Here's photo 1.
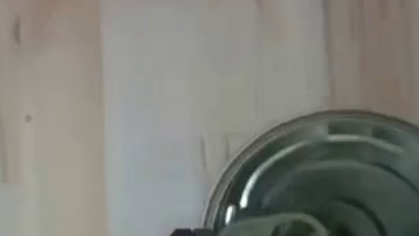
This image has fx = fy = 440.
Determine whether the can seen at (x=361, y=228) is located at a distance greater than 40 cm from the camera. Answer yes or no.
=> no
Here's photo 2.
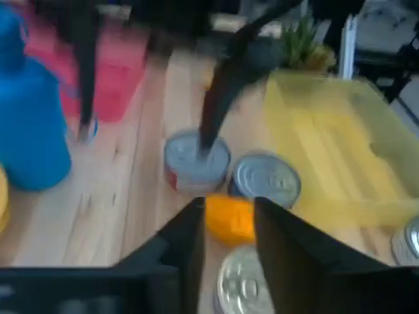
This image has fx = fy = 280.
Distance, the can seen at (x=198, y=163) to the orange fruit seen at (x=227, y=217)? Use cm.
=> ~8.8 cm
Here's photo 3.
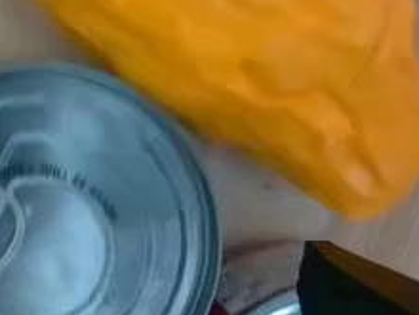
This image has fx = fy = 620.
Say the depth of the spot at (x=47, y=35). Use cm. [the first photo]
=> ~20.7 cm
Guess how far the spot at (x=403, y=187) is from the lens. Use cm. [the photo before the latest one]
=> ~41.2 cm
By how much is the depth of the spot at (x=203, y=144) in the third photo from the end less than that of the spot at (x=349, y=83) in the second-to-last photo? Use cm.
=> 31.0 cm
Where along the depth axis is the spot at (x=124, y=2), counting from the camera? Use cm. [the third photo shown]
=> ~11.7 cm
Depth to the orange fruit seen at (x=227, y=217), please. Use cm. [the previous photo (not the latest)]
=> ~28.7 cm
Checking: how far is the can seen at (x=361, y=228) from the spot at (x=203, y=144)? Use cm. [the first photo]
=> ~6.9 cm
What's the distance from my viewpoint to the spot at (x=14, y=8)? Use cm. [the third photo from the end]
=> ~21.3 cm
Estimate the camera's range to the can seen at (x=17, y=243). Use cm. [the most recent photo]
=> ~13.3 cm
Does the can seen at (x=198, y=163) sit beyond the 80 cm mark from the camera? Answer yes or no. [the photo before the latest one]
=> no
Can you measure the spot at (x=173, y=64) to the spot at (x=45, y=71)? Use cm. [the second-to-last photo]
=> ~32.1 cm
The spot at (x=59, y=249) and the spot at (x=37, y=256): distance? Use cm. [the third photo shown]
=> ~0.5 cm
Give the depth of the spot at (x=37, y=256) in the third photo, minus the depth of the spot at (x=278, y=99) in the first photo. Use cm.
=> -4.8 cm
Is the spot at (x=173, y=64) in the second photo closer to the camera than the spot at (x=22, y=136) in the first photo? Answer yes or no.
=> no
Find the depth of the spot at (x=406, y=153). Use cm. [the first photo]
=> ~14.2 cm
